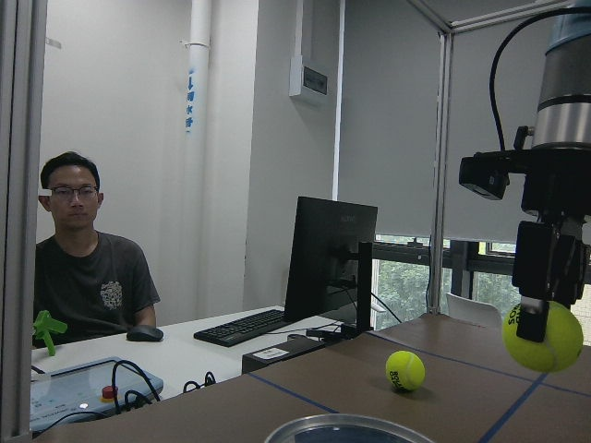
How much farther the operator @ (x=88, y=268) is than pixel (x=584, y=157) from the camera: 109.5 cm.
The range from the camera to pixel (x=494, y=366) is 91.2 cm.
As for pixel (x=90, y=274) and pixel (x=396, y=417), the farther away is pixel (x=90, y=274).
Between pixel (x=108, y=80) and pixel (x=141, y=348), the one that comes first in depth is pixel (x=141, y=348).
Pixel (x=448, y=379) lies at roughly 82.0 cm from the camera.
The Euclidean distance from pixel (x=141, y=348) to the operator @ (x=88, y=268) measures 43.8 cm.
